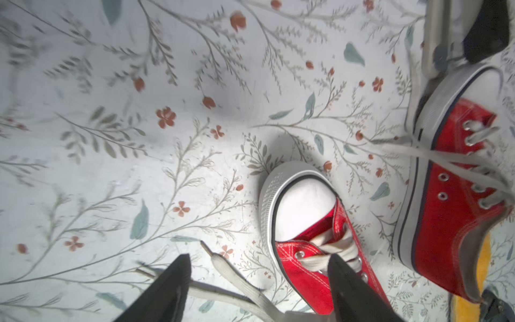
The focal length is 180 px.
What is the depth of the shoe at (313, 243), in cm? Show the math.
Physical size ≈ 8.2 cm
Opposite edges: (272, 263), (352, 225)
Apparent size = √((352 - 272)² + (263 - 225)²) = 89 px
Depth = focal length · physical size / apparent size = 180 · 8.2 / 89 = 16.6 cm
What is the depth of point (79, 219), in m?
0.15
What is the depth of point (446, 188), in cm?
20.2
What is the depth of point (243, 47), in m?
0.17
